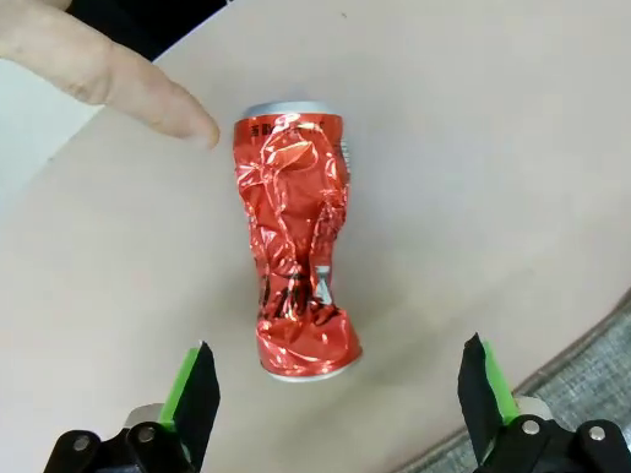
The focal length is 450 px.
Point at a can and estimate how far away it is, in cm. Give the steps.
Location: (298, 245)
Edge pixels: (284, 103), (318, 379)
Span in pixels = √((318 - 284)² + (379 - 103)²) = 278 px
Actual span ≈ 12.2 cm
Distance from the camera = focal length · actual span / span in pixels = 450 · 12.2 / 278 = 19.7 cm
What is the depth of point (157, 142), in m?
0.24
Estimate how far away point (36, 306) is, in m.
0.26
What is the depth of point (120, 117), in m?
0.24
